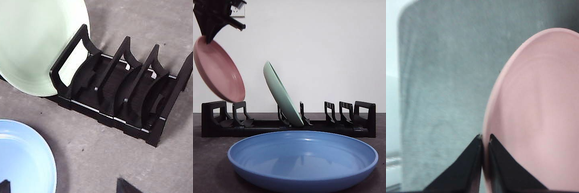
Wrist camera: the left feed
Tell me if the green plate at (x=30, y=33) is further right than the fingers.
No.
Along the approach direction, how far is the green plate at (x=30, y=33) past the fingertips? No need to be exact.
Roughly 32 cm.
